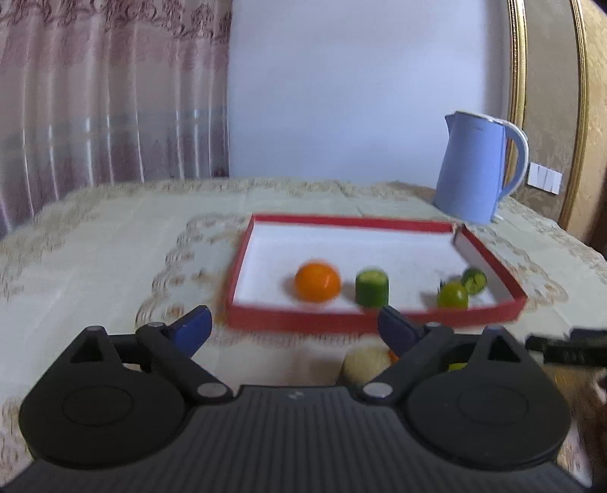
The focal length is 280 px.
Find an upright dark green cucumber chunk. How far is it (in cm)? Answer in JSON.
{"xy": [372, 288], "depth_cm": 25.4}
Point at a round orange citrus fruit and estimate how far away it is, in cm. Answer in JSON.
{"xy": [318, 281], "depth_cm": 25.6}
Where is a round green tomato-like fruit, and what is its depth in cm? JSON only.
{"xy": [452, 295], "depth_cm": 25.0}
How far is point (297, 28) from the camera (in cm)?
97.9
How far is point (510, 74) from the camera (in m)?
0.699
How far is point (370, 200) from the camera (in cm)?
58.8
